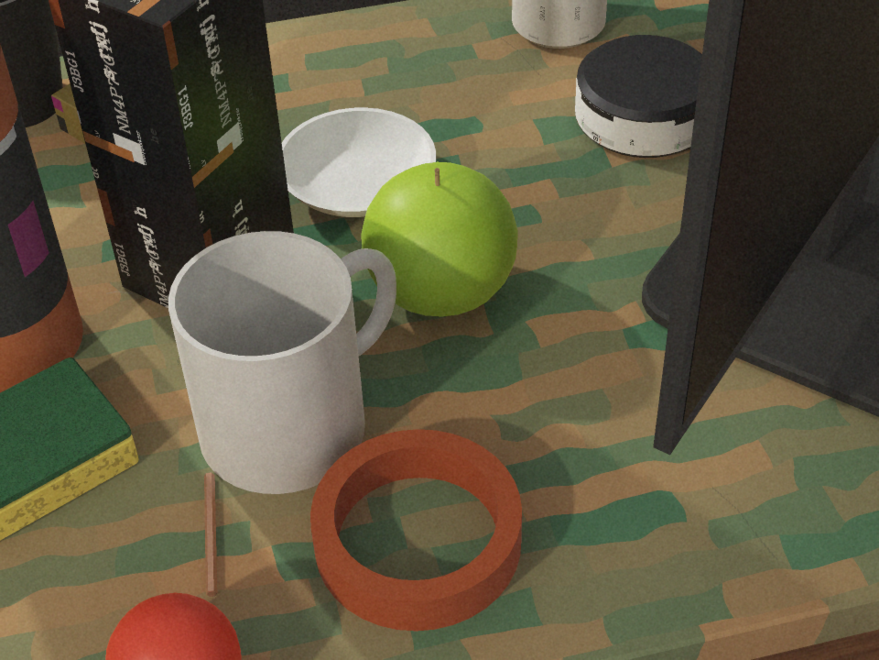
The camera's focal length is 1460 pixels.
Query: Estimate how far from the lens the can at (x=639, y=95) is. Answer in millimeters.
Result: About 867 mm.
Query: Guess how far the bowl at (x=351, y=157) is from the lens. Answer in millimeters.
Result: About 884 mm.
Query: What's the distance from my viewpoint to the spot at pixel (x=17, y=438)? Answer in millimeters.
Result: About 708 mm.
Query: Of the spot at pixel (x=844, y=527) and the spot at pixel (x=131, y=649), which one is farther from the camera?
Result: The spot at pixel (x=844, y=527).
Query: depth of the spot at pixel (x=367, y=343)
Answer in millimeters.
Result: About 748 mm.
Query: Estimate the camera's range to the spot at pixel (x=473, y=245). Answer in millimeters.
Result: About 743 mm.
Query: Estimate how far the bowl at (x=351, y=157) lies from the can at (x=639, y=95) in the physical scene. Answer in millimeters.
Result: About 176 mm.
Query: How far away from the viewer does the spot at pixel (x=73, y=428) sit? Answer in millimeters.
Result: About 711 mm.
